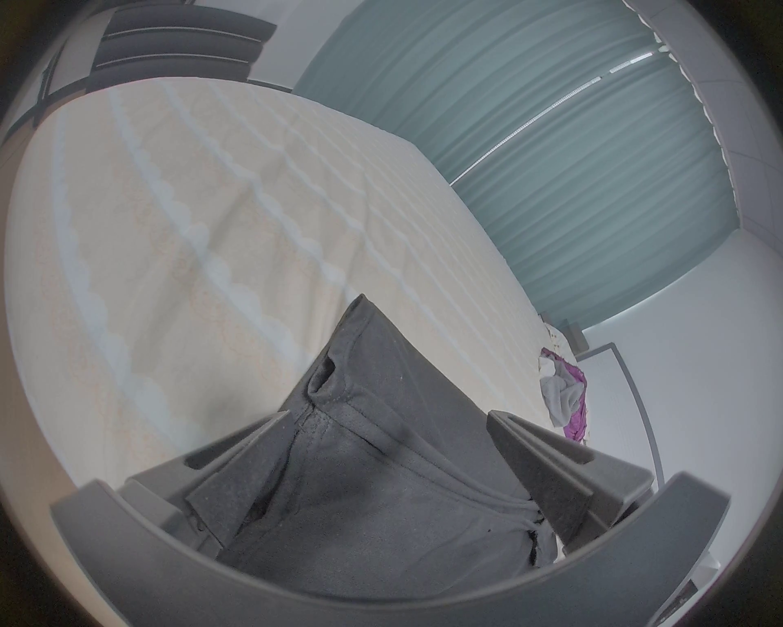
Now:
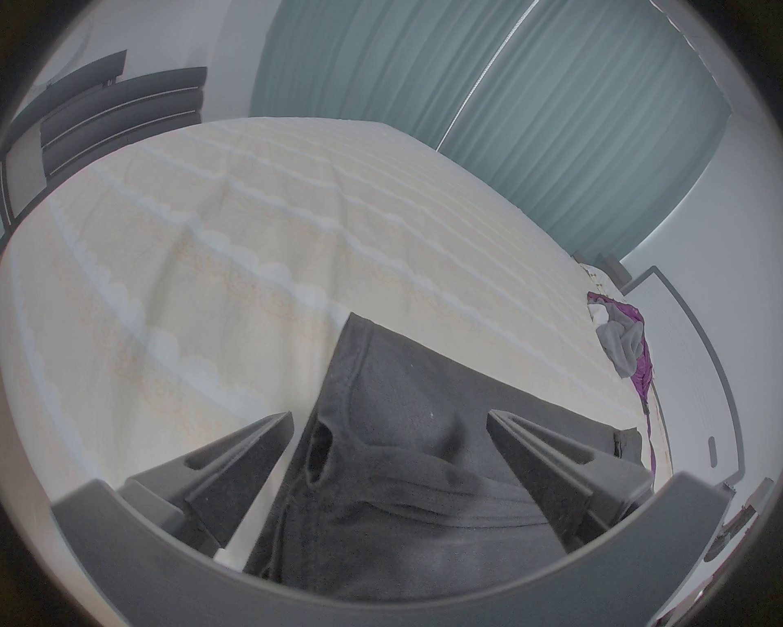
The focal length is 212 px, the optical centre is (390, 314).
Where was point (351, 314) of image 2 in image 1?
[361, 294]
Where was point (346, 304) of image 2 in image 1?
[355, 288]
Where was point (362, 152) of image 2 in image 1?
[389, 168]
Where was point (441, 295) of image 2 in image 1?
[421, 305]
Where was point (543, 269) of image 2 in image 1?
[508, 315]
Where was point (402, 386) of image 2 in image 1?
[385, 353]
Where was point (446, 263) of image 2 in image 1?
[430, 284]
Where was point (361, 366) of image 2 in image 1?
[362, 331]
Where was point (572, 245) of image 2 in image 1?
[542, 305]
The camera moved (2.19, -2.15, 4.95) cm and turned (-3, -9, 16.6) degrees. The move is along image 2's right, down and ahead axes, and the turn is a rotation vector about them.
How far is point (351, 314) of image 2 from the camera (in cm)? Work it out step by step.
Same point in image 1: (361, 294)
Lens distortion: small
With the camera's turn undone = (361, 294) rotated by (3, 9, -16.6) degrees = (388, 287)
Parallax in x = 388 − 351 = 37 px
Pixels from centre = 388 − 390 = -2 px
Depth = (focal length × move right − pixels from centre × move ahead) ÷ parallax = (212 × 2.19 − (-2) × 4.95) ÷ 37 = (464.28 − (-9.9)) ÷ 37 = 474.18 ÷ 37 = 12.8 cm
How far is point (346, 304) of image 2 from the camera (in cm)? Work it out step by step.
Same point in image 1: (355, 288)
Lens distortion: small
With the camera's turn undone = (355, 288) rotated by (3, 9, -16.6) degrees = (381, 284)
Parallax in x = 381 − 346 = 35 px
Pixels from centre = 381 − 390 = -9 px
Depth = (focal length × move right − pixels from centre × move ahead) ÷ parallax = (212 × 2.19 − (-9) × 4.95) ÷ 35 = (464.28 − (-44.55)) ÷ 35 = 508.83 ÷ 35 = 14.5 cm
